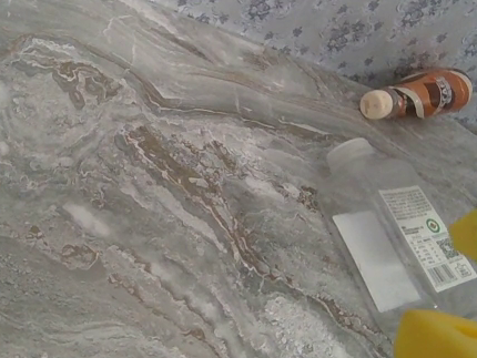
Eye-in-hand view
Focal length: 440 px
the bottle near (427,93)_width (cm) ... 5.2
sensor-to-label near (407,214) distance (cm) ... 43.5
